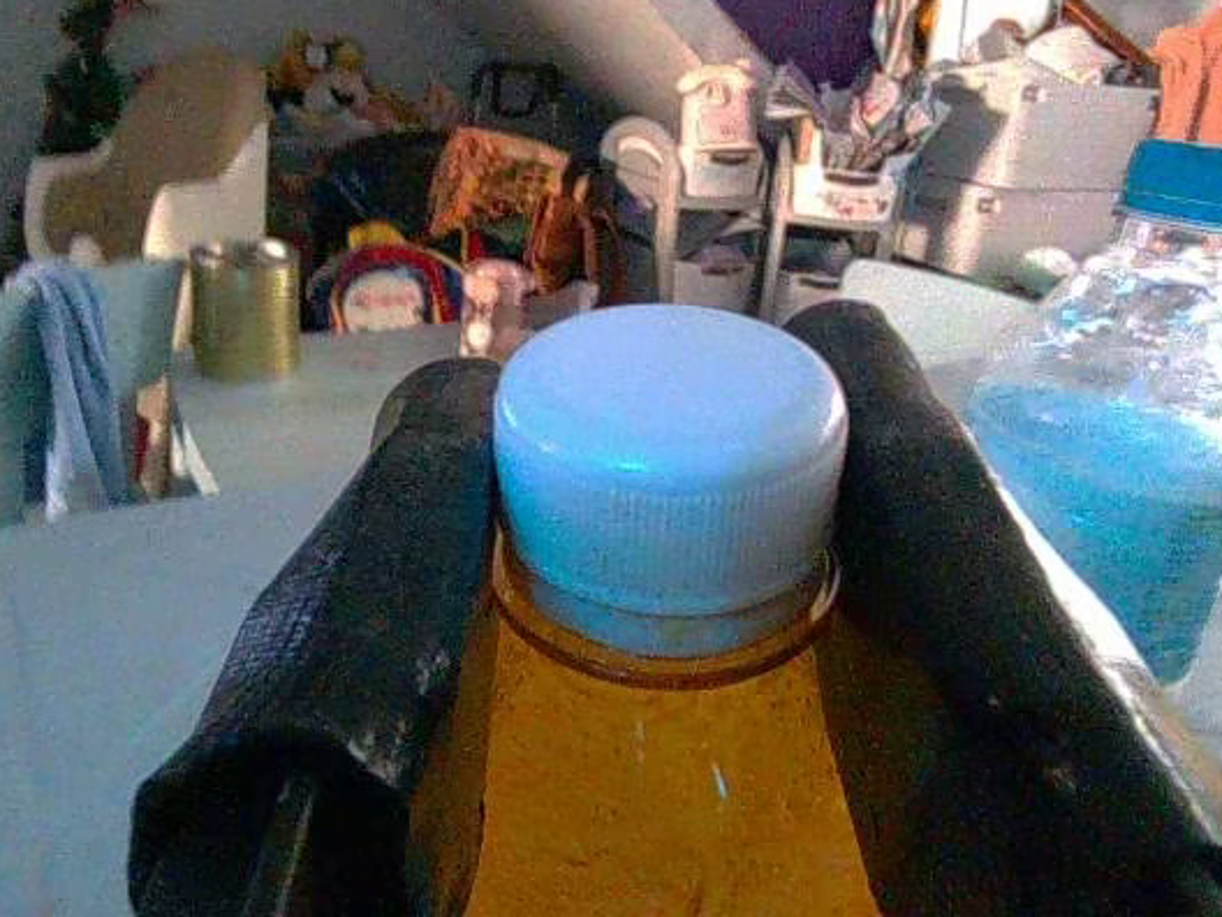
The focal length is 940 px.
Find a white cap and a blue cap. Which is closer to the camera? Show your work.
White cap: at (670, 452), depth ≈ 6.6 cm
Blue cap: at (1211, 184), depth ≈ 19.6 cm
Compare the depths: 6.6 < 19.6
Answer: white cap
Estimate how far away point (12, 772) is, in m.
0.273
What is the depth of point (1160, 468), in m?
0.190
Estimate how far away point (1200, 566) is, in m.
0.199
